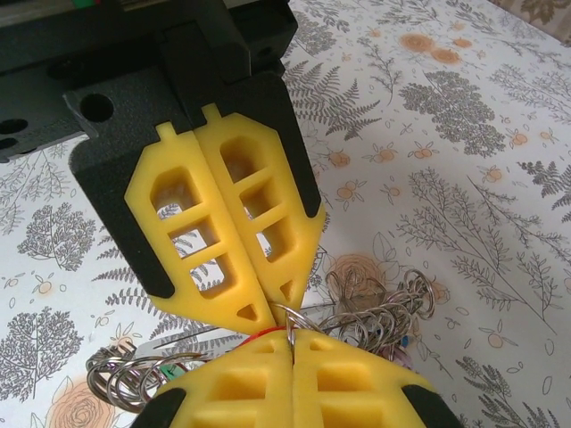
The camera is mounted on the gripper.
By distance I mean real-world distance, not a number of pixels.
The point at [403, 241] lies at a distance from the point at [168, 39] of about 236 mm.
Looking through the camera, the point at [308, 361] is about 72 mm away.
The depth of the point at [403, 241] is 271 mm.
Measured from the camera, the point at [168, 39] is 74 mm away.
The actual distance between the point at [280, 159] and the point at [232, 260] is close to 28 mm.
